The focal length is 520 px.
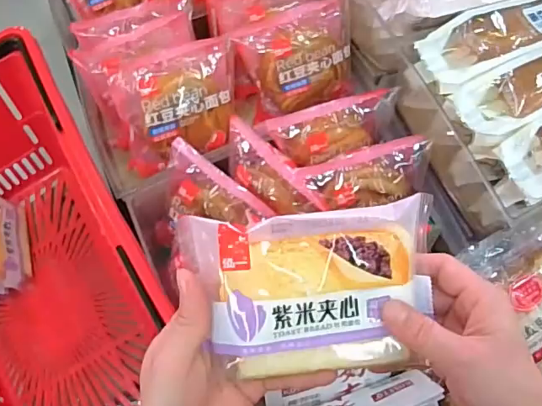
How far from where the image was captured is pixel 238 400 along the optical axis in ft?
1.00

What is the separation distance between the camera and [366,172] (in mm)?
476

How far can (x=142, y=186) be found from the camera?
530 mm

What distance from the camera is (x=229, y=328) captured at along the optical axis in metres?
0.28

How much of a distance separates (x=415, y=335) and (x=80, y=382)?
19.51 inches

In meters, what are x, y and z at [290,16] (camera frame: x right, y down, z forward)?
(0.019, -0.189, 0.500)

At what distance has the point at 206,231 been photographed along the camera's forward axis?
0.28m

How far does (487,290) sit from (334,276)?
91 millimetres

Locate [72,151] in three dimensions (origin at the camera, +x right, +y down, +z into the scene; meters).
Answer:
(-0.190, -0.051, 0.472)

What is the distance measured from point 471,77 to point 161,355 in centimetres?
35.4

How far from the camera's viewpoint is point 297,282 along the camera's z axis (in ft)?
0.92

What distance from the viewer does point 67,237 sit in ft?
2.25

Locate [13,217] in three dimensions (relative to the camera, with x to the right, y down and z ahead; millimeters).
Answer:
(-357, 15, 657)

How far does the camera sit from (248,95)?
58.8 centimetres

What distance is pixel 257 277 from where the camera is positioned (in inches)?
11.00
